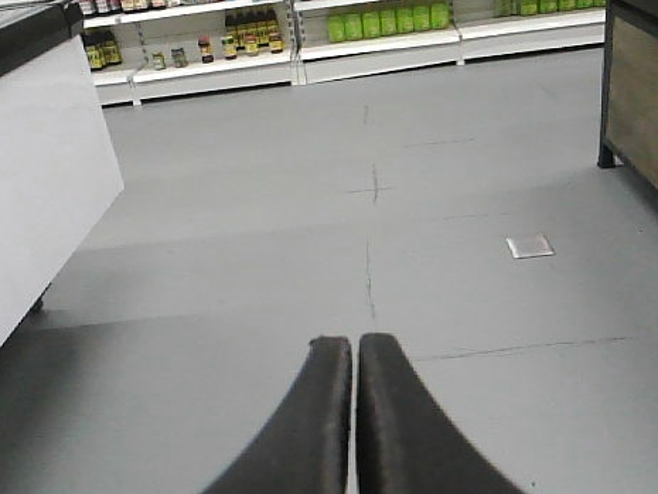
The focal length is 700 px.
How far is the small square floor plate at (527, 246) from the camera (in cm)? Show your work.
Actual span ≈ 11.3 cm
Opposite edges: (510, 248), (550, 244)
Span in pixels = sqrt((550 - 510)^2 + (248 - 244)^2) = 40 px
Distance from the camera = focal length * actual span / span in pixels = 700 * 11.3 / 40 = 197.8 cm
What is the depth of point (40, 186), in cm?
149.0
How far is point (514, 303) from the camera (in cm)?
177.8
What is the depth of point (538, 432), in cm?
137.6
